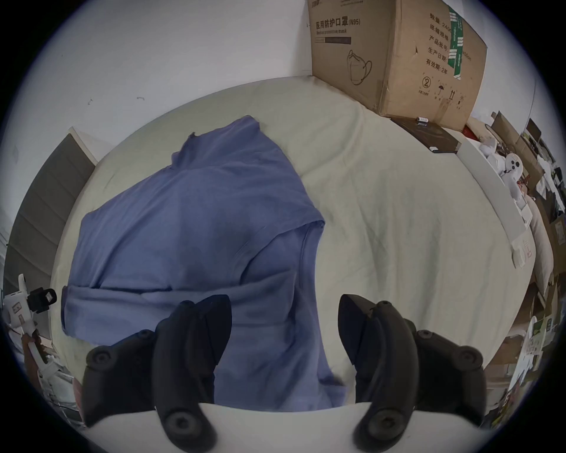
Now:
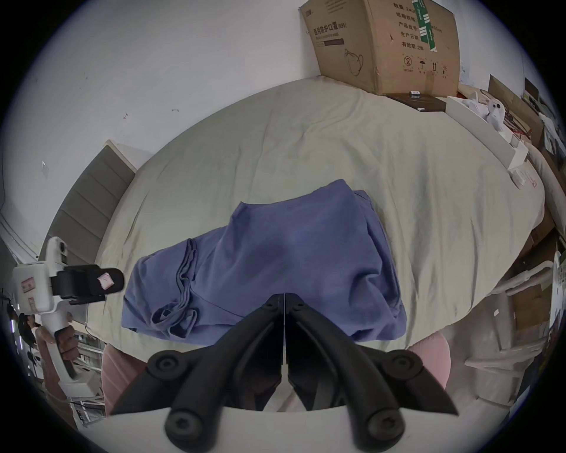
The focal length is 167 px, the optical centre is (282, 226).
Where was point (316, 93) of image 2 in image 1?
[302, 100]
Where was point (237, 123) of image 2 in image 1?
[195, 128]
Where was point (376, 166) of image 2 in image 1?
[370, 266]
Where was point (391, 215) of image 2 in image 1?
hidden
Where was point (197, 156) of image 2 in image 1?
[140, 173]
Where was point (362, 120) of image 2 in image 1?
[360, 160]
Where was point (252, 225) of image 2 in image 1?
hidden
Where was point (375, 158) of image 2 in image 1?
[371, 249]
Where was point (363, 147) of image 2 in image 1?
[357, 221]
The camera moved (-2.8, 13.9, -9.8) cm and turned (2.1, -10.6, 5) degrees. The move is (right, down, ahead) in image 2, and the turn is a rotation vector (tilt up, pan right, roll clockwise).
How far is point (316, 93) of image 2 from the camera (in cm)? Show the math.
Same point in image 1: (302, 100)
Lens distortion: too large to triangulate
Estimated depth ≈ 50.3 cm
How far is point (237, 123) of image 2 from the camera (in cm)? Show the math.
Same point in image 1: (195, 128)
Lens distortion: too large to triangulate
Estimated depth ≈ 53.6 cm
